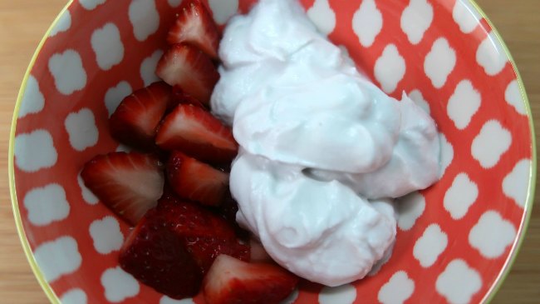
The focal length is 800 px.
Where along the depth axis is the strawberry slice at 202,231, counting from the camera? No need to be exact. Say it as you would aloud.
Eight inches.
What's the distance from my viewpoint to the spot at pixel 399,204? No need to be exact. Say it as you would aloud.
Nine inches.
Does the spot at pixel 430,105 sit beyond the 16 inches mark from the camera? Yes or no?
No.
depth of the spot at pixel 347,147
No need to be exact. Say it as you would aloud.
Eight inches.
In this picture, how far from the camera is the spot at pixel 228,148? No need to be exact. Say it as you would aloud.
Nine inches.
